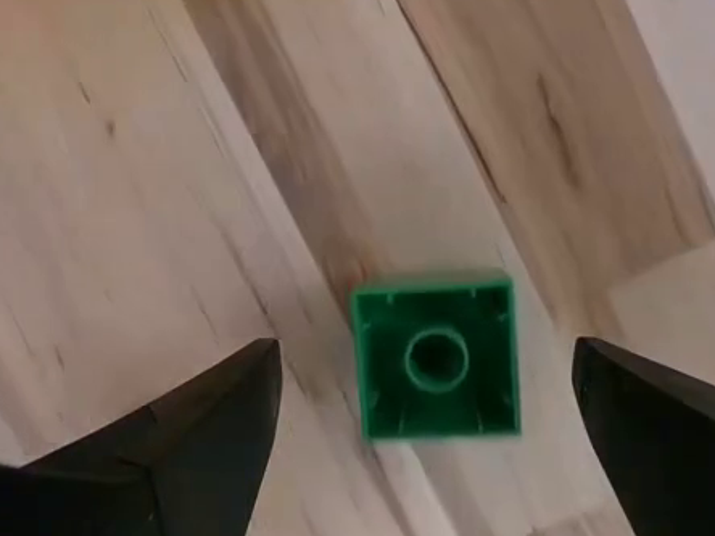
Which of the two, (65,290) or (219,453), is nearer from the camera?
(219,453)

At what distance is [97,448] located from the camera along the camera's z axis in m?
0.064

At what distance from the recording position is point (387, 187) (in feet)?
0.409

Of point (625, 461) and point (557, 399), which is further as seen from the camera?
point (557, 399)

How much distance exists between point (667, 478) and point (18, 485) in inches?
3.18

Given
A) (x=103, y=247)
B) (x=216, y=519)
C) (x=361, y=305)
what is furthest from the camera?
(x=103, y=247)

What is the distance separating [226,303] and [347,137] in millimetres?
51

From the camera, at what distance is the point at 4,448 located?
0.148 meters

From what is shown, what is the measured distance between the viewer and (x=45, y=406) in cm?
14.5

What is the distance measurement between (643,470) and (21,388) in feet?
0.495

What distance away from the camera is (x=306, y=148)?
4.97 inches

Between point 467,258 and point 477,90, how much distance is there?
0.127ft

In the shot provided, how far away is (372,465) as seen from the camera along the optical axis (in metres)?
0.134

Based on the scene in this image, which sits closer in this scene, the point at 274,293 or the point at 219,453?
the point at 219,453

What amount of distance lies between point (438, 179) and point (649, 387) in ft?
0.213

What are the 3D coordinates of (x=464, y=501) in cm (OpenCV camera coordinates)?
(2.7, 6.0, 13.1)

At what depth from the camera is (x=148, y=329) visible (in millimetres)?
138

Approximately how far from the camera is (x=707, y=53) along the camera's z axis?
11.1 centimetres

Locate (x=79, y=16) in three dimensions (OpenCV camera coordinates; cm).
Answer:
(-6.8, -6.1, 13.0)

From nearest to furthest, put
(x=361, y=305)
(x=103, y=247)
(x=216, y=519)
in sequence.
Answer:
1. (x=216, y=519)
2. (x=361, y=305)
3. (x=103, y=247)

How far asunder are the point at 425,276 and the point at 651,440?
0.061 m

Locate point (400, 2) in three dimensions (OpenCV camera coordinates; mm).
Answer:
(10, -61, 119)

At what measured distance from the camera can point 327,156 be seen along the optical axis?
4.96 inches
